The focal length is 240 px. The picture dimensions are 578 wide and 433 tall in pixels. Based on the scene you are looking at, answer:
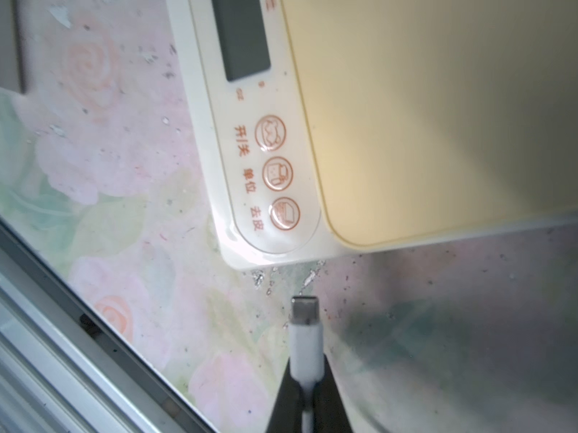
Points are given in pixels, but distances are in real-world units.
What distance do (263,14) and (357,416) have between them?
17.2 centimetres

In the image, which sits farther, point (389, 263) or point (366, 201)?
point (389, 263)

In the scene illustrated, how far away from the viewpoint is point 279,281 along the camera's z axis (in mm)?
122

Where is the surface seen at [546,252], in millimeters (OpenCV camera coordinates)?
(102, 13, 91)

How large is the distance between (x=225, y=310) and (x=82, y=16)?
0.16 meters

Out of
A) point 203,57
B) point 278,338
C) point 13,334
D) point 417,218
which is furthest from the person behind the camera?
point 13,334

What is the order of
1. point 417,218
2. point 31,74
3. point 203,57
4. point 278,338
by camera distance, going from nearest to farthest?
1. point 417,218
2. point 203,57
3. point 278,338
4. point 31,74

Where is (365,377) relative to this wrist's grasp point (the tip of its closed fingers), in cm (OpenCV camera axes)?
(3.2, 2.1, 2.3)

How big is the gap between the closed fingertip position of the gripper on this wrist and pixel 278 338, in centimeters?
3.5

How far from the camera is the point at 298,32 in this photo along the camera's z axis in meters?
0.09

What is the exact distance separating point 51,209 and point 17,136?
0.143 ft

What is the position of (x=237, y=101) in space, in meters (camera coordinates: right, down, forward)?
(-0.020, -0.042, 0.099)

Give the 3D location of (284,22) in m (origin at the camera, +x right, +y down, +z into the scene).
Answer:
(-0.001, -0.064, 0.088)

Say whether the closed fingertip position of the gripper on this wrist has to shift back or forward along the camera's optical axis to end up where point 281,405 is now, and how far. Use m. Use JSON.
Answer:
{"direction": "back", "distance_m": 0.026}

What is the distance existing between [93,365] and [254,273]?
5.33 inches

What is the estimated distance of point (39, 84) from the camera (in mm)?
147

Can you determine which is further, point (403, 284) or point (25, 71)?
point (25, 71)

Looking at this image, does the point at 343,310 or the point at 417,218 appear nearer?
the point at 417,218

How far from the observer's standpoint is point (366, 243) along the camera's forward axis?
8.7 cm

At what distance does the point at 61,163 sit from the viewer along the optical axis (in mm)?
150

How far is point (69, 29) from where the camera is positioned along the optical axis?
13.8 cm

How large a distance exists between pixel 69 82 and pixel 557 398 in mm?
276

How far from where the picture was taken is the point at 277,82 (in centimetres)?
9.3

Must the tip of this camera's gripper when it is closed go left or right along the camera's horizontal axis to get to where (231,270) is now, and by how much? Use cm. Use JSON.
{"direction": "left", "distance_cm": 3.6}

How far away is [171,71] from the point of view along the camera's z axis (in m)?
0.12

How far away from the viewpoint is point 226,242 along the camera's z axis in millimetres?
109

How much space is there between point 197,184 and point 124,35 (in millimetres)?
78
